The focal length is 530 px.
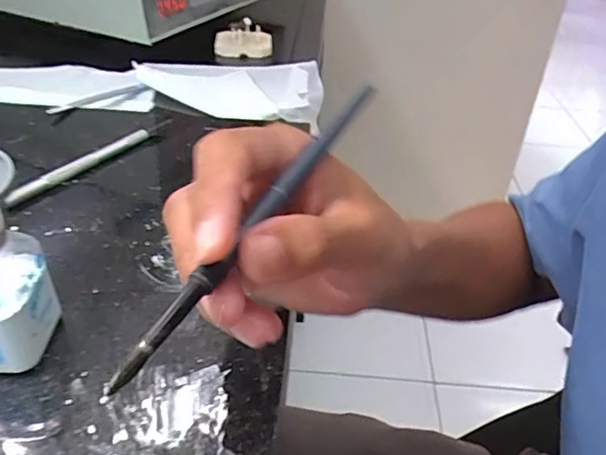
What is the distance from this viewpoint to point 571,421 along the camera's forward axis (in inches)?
12.60

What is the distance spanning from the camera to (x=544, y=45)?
1160 mm

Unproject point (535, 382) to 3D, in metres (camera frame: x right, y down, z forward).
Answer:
(0.504, 0.335, 1.157)

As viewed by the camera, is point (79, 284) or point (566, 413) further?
point (566, 413)

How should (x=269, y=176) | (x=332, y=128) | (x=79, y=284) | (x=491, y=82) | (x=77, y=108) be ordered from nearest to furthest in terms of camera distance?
1. (x=269, y=176)
2. (x=332, y=128)
3. (x=79, y=284)
4. (x=77, y=108)
5. (x=491, y=82)

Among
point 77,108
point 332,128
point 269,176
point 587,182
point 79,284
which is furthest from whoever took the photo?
point 77,108

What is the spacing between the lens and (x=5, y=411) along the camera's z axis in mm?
217

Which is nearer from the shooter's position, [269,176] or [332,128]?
[269,176]

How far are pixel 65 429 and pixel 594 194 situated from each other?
29.5cm

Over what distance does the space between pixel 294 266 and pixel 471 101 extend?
41.94 inches

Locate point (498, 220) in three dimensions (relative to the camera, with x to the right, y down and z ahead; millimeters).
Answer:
(145, -5, 396)

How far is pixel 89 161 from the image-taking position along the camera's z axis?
36.8 cm

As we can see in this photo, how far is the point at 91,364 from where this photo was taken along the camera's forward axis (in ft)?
0.78

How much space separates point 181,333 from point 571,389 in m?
0.23

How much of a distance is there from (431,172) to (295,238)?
1.03m

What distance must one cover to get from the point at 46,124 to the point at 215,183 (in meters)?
0.32

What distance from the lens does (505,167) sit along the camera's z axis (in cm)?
125.1

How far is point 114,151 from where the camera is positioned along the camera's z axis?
1.258 ft

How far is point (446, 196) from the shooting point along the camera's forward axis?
122.0 centimetres

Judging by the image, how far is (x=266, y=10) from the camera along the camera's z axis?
771 millimetres

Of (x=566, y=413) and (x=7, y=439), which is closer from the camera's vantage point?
(x=7, y=439)

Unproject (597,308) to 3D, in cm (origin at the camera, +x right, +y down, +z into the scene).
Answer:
(16.3, 4.5, 29.6)

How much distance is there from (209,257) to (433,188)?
42.61 inches
